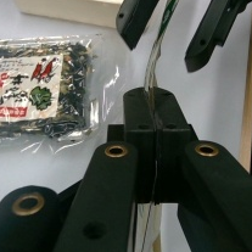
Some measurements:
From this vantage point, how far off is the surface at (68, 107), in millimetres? 297
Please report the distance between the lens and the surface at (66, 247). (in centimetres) 4.9
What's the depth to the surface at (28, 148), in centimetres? 29.1
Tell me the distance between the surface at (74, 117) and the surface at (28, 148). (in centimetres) 6.1
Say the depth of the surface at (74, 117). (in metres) 0.292
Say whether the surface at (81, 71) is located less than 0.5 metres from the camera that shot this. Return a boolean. True
